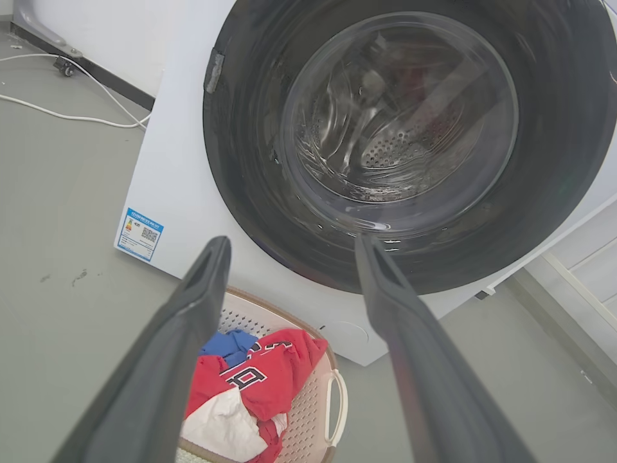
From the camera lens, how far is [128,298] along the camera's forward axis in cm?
58.5

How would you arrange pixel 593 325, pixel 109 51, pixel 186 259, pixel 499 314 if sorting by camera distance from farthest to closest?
1. pixel 593 325
2. pixel 499 314
3. pixel 109 51
4. pixel 186 259

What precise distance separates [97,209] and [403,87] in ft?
2.176

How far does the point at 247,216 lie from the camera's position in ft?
1.556

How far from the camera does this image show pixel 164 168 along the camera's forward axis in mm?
484

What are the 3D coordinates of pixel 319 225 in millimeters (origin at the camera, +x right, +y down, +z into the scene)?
(15, -10, 492)

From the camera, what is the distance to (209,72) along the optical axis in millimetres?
360

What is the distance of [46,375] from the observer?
1.466ft

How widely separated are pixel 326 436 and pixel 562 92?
530 millimetres

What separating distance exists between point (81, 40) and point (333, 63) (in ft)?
3.237

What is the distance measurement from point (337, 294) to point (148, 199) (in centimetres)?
37.3

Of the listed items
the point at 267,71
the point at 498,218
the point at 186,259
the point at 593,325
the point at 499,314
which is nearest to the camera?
the point at 267,71

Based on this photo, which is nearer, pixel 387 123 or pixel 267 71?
pixel 267 71

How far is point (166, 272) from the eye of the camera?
65.8 cm

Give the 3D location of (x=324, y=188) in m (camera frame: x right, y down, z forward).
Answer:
(0.024, -0.070, 0.511)

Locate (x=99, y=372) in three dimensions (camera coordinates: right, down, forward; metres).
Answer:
(-0.325, 0.220, 0.484)

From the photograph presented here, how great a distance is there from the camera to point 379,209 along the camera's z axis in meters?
0.524

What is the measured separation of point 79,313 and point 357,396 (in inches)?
22.56

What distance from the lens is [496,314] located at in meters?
1.329

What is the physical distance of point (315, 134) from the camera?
460 millimetres

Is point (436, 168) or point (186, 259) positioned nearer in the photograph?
point (436, 168)

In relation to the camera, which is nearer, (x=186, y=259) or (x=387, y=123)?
(x=387, y=123)

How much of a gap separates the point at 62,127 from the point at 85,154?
0.111 metres
